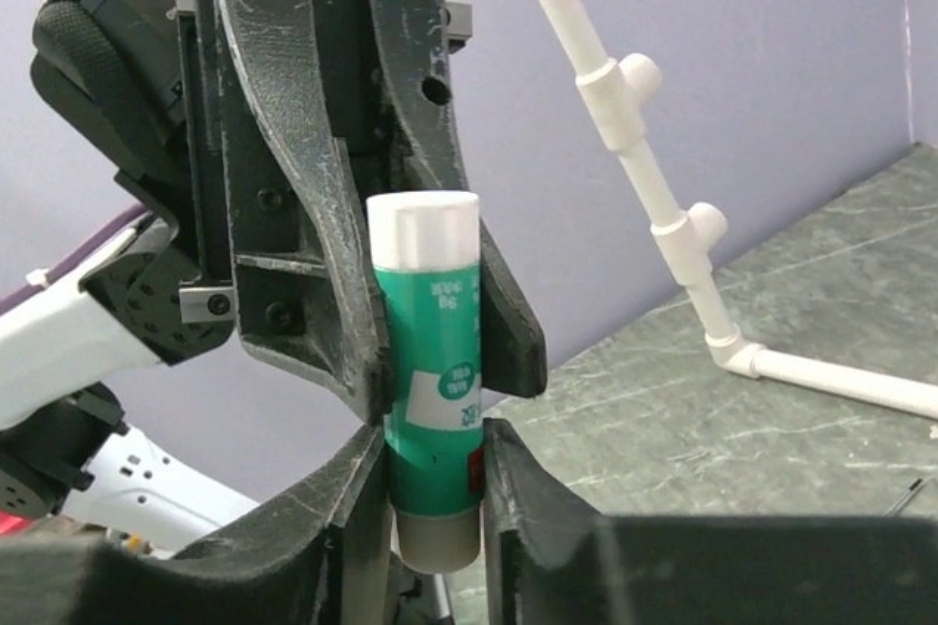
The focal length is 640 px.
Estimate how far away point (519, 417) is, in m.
0.765
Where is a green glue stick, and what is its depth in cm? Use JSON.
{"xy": [422, 221], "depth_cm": 10.9}
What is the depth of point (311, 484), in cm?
10.1
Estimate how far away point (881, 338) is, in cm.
58.4
